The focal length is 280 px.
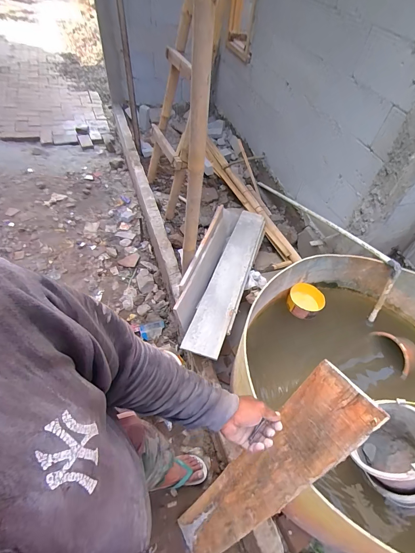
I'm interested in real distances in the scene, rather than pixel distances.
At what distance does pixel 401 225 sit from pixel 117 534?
6.428ft

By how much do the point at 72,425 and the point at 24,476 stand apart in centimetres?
4.5

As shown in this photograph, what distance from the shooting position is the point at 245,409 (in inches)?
21.45

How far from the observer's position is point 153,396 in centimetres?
48.1

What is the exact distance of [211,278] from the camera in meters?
1.502

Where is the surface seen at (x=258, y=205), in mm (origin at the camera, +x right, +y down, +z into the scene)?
(392, -537, 2150)

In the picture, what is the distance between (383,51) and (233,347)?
1565mm

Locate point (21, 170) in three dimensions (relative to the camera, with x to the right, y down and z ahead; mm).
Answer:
(-1504, -859, 2402)

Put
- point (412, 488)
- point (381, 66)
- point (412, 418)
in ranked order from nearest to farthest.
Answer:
point (412, 488), point (412, 418), point (381, 66)

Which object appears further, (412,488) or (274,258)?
(274,258)

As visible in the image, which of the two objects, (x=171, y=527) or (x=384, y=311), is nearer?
(x=171, y=527)

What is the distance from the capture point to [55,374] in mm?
230

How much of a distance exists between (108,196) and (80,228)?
36.4 centimetres

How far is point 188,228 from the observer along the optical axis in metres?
1.305

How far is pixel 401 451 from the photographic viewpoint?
3.475 feet

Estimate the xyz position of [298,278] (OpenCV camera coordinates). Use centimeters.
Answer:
(45.3, 0.9, 138.5)

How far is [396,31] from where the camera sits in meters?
1.202

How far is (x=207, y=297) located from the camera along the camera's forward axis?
1.394 metres

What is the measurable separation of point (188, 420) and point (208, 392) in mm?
60

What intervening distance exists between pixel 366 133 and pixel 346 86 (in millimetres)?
295

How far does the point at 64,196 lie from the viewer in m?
2.235

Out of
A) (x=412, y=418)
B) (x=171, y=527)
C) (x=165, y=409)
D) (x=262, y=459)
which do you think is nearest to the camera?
(x=165, y=409)

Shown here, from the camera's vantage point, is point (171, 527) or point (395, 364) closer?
point (171, 527)
